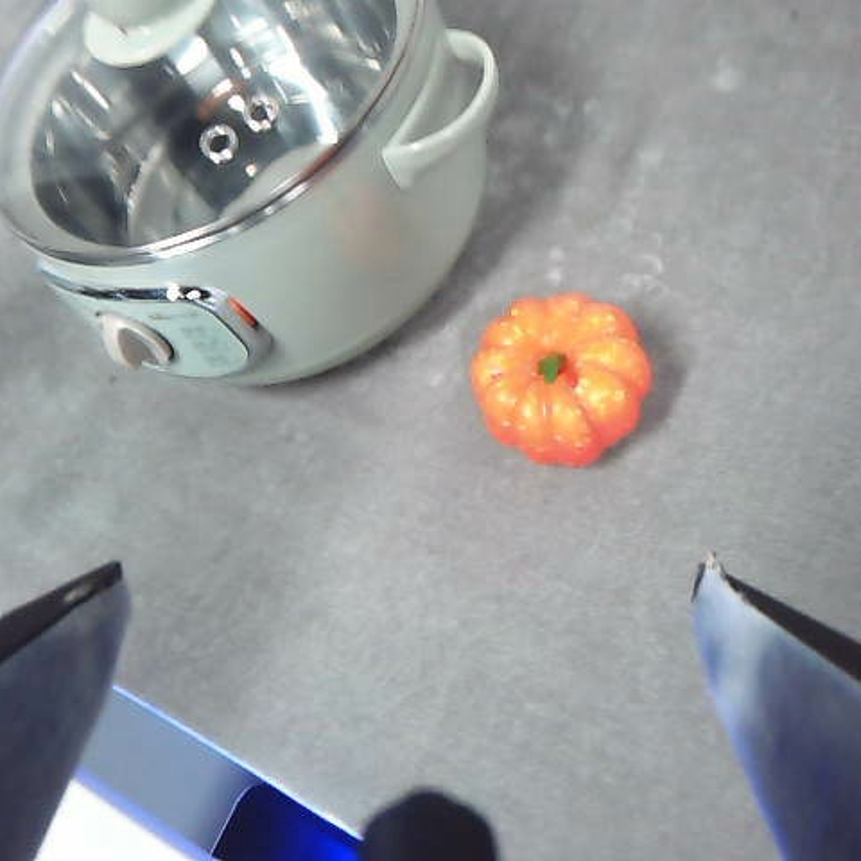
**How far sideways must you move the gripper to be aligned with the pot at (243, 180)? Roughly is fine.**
Left: 11 cm

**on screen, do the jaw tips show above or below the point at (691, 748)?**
Above

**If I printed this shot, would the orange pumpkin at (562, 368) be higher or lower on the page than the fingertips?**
Higher

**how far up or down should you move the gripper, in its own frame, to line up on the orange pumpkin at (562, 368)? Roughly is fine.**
Down: 3 cm

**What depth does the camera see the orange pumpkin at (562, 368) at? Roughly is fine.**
36 cm

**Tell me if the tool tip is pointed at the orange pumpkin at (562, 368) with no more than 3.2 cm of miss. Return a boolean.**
False

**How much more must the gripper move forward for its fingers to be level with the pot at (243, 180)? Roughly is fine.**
42 cm

